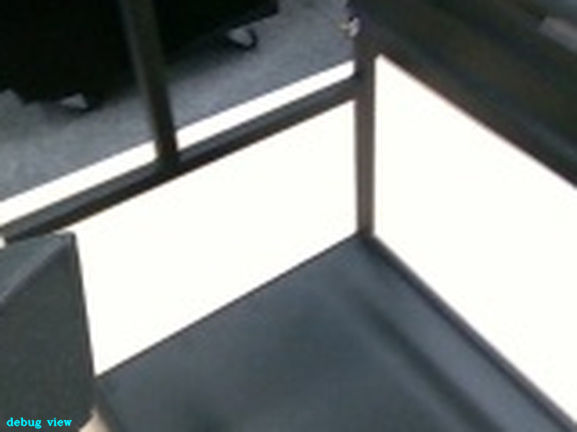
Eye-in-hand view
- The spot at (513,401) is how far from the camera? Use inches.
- About 15.9 inches
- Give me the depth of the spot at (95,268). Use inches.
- About 19.4 inches
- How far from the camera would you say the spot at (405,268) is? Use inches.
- About 18.7 inches
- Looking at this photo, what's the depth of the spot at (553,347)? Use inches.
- About 16.8 inches
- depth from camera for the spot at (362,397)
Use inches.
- About 16.2 inches
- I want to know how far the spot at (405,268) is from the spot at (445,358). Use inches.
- About 2.7 inches
